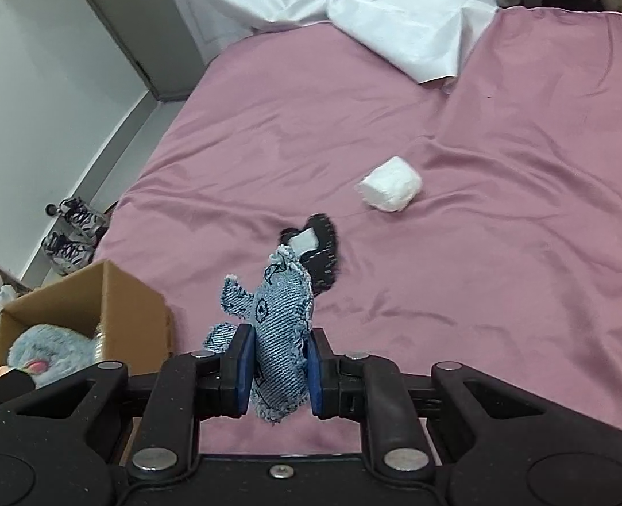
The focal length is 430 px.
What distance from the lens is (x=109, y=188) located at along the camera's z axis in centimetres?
136.7

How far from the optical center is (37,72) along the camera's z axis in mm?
1100

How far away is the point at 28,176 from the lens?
1156 mm

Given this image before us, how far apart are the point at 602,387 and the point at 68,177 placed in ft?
5.018

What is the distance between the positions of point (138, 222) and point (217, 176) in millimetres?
107

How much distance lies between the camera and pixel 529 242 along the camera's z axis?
278mm

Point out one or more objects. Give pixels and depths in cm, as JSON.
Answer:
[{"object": "denim toy", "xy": [279, 313], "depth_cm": 13.3}, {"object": "grey plush", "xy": [51, 351], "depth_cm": 30.7}]

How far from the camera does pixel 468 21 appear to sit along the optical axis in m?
0.416

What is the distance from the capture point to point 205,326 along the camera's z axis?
353 millimetres

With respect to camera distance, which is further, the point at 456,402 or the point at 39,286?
the point at 39,286

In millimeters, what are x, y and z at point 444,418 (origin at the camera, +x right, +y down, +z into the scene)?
(28, 35, 82)

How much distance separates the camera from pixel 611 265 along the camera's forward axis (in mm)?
239

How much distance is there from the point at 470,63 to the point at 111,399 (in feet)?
1.438

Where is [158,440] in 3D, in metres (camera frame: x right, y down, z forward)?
(-0.024, 0.030, 0.061)

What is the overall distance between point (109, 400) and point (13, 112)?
1410 millimetres

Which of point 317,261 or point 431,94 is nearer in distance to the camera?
point 317,261

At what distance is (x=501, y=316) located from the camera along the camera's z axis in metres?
0.262

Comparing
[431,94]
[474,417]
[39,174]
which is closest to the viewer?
[474,417]
